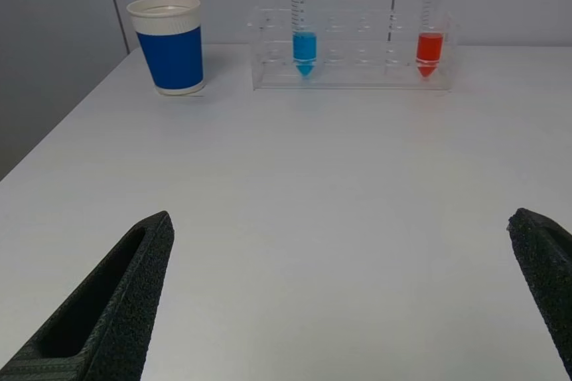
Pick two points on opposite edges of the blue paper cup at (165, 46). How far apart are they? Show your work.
Actual size ~ 6.3 cm
Opposite edges: (142, 48), (200, 45)
Apparent size = sqrt((200 - 142)**2 + (48 - 45)**2) = 58 px
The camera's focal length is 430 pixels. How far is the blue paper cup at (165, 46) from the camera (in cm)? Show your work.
Distance = focal length * actual size / apparent size = 430 * 6.3 / 58 = 46.7 cm
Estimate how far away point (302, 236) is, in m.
0.318
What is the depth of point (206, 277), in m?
0.288
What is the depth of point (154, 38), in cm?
45.6
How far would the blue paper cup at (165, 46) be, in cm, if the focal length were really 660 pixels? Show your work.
Distance = focal length * actual size / apparent size = 660 * 6.3 / 58 = 71.7 cm
